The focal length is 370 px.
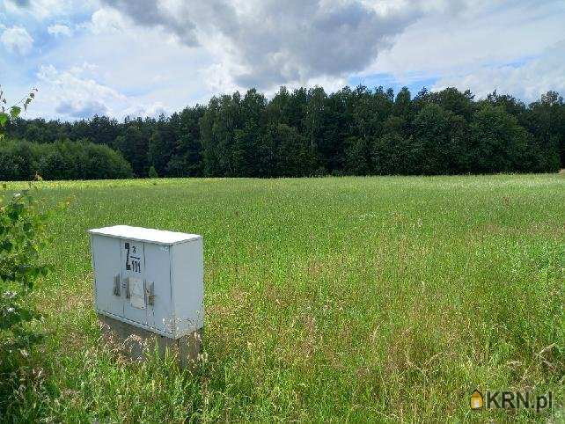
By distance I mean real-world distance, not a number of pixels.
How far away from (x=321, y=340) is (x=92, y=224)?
10260 mm

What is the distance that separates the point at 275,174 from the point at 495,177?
34.0 meters

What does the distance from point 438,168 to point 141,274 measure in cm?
6166

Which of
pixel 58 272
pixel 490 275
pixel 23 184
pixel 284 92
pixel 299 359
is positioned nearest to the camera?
pixel 299 359

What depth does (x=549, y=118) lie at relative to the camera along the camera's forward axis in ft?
220

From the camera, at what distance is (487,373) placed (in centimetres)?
313

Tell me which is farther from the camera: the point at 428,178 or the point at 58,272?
the point at 428,178

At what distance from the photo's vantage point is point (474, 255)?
638 centimetres

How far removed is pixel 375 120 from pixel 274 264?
2517 inches

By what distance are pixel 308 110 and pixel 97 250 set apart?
226 feet

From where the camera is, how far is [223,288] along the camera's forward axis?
5.38 meters

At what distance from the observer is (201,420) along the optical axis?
2.77 m

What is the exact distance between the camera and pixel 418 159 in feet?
194

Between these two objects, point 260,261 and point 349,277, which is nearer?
point 349,277

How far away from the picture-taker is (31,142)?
70.7 meters

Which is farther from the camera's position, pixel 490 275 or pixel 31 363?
pixel 490 275

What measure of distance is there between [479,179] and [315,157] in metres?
33.3

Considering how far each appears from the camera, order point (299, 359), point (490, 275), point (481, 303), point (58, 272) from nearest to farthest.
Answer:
1. point (299, 359)
2. point (481, 303)
3. point (490, 275)
4. point (58, 272)

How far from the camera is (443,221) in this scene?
34.9ft

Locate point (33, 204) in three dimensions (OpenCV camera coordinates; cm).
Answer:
(-202, -6, 301)

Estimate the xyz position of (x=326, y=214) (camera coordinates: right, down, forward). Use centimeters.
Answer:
(151, 8, 1292)

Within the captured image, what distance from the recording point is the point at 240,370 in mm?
3256

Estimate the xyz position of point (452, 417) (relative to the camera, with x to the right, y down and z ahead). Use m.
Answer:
(1.24, 1.50, 2.71)
